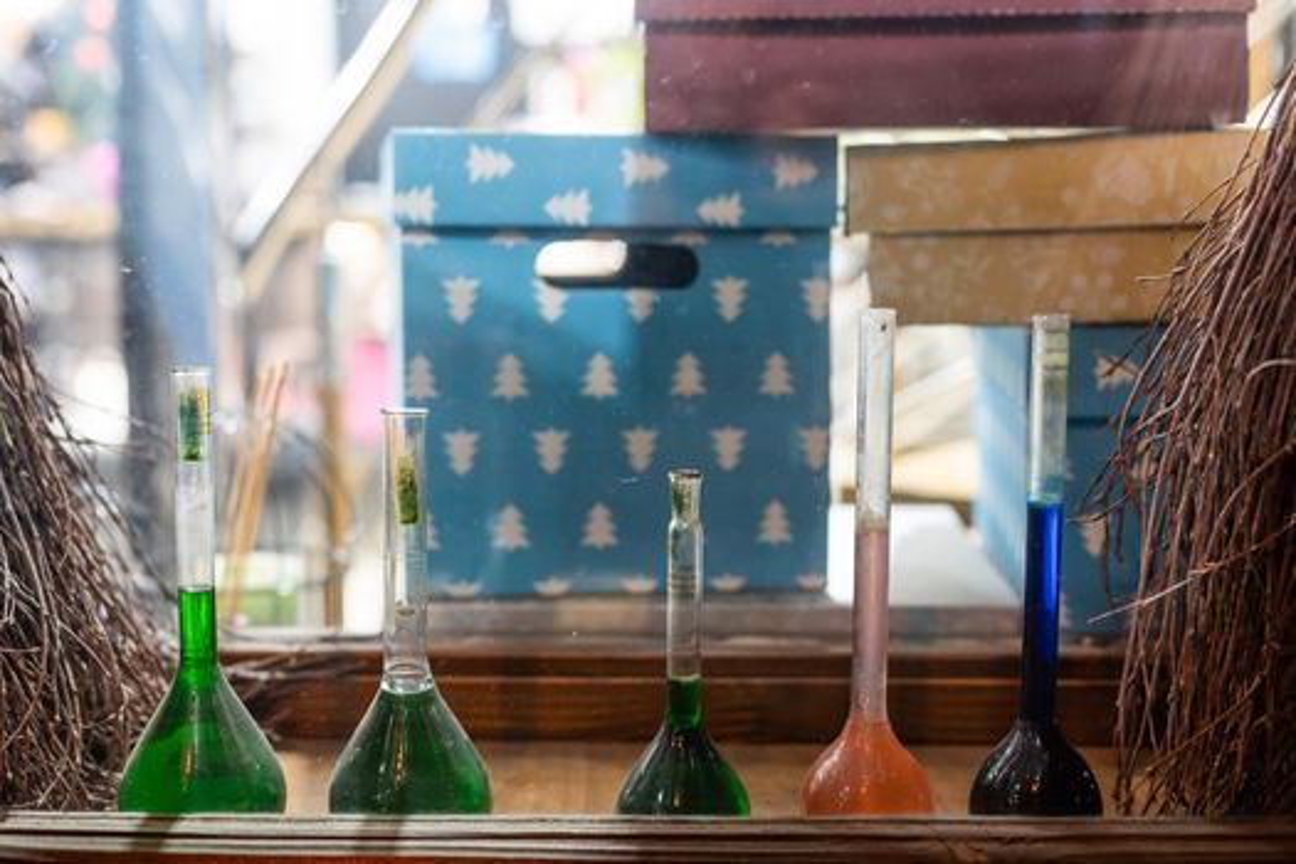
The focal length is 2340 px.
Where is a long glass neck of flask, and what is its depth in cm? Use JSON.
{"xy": [872, 512], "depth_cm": 116.6}
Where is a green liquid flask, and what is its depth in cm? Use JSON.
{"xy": [201, 694], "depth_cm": 115.7}
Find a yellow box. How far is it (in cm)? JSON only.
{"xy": [1040, 183], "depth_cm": 141.8}
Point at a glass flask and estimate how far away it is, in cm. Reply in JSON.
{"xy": [867, 724], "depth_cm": 118.5}
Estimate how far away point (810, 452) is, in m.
1.44
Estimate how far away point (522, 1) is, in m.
1.58
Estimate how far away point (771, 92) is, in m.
1.43
